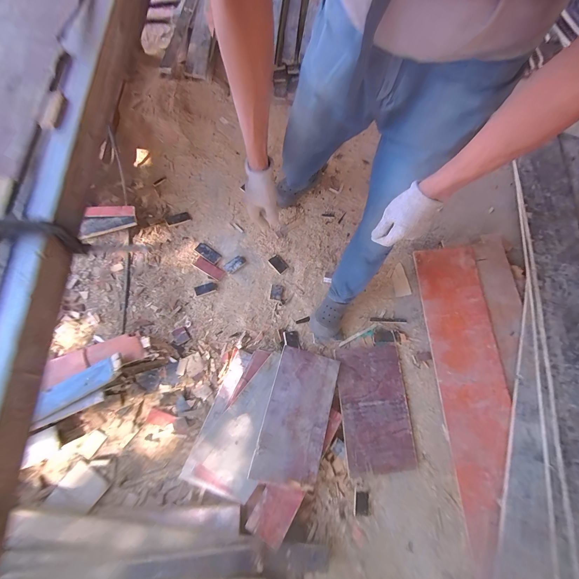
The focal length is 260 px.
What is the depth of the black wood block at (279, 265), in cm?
116.5
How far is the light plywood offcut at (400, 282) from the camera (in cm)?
116.7
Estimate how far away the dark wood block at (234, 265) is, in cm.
115.6
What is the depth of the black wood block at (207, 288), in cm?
110.2
